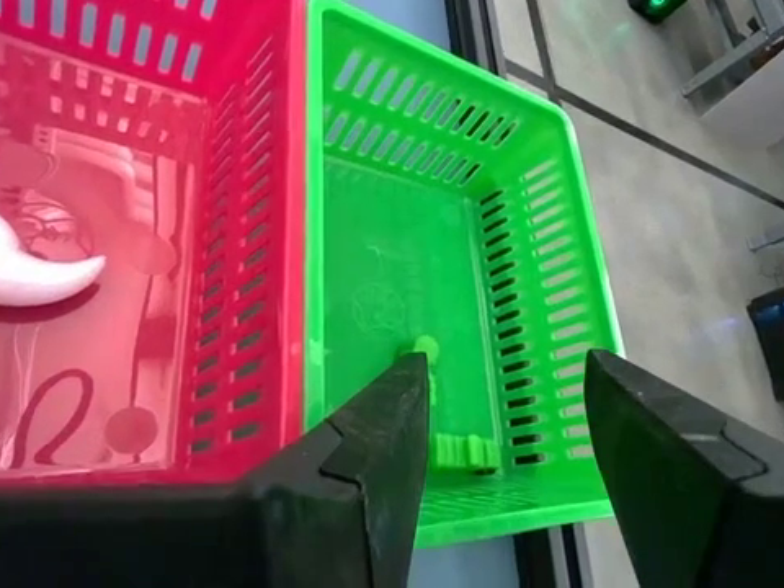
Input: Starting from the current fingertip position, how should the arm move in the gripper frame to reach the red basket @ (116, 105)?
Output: 115 millimeters to the left, 53 millimeters up, 79 millimeters forward
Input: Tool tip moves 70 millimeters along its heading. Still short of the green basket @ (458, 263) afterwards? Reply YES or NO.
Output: YES
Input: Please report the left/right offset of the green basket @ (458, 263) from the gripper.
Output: 7 millimeters to the left
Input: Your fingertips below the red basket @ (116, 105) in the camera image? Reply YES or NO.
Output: YES
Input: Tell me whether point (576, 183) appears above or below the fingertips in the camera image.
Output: above
